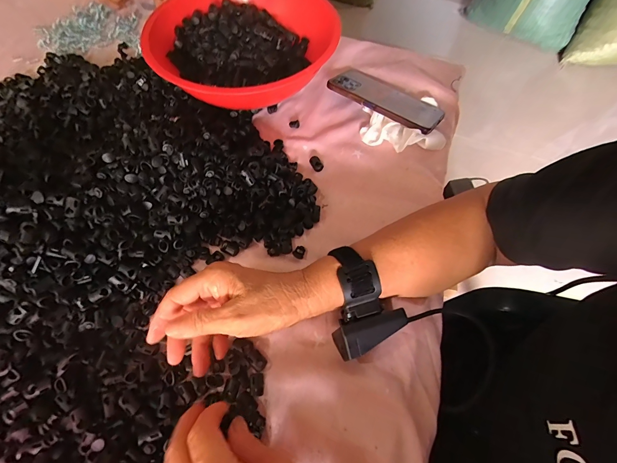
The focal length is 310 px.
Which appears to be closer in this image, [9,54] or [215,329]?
[215,329]

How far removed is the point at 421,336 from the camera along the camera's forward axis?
0.32 meters

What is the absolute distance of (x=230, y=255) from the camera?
0.35 m

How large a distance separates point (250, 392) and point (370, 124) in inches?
14.21

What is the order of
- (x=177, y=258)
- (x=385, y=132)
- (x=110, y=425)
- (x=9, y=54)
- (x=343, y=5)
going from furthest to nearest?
1. (x=343, y=5)
2. (x=9, y=54)
3. (x=385, y=132)
4. (x=177, y=258)
5. (x=110, y=425)

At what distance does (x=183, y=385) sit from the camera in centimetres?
28.6

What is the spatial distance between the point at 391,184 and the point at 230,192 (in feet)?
0.66

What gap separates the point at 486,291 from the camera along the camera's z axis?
0.38 m

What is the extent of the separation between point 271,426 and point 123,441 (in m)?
0.13

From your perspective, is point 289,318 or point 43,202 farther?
point 43,202

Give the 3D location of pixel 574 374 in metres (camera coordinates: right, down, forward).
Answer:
(0.277, 0.149, 0.320)

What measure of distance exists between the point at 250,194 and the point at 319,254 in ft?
0.35

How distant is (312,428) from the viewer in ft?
0.92

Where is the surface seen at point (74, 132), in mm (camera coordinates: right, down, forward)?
(-310, -131, 406)

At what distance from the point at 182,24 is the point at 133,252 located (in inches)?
13.47

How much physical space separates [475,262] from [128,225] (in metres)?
0.36

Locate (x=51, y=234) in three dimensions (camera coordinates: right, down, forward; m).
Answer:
(-0.248, 0.003, 0.297)

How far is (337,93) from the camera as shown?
0.45 metres

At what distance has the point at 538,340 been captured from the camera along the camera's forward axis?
1.120 feet

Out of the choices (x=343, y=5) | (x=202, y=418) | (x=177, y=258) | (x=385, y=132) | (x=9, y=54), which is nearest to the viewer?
(x=202, y=418)

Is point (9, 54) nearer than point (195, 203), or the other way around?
point (195, 203)

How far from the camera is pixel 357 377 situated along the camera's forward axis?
0.968 ft

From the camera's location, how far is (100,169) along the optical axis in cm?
33.3
